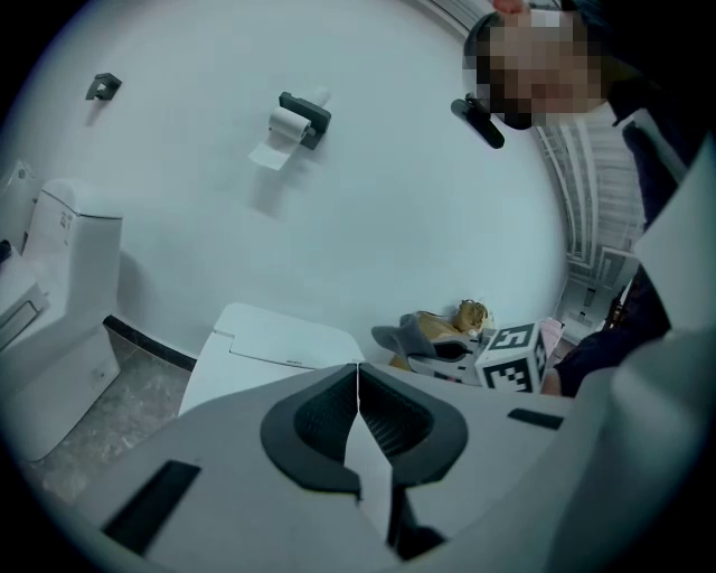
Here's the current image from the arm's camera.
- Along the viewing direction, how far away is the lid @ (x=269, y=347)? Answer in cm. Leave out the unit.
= 33.3
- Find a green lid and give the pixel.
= Not visible
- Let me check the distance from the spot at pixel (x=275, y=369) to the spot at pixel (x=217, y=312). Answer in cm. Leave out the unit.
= 42.8
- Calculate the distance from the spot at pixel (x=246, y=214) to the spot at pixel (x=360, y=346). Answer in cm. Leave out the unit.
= 69.1
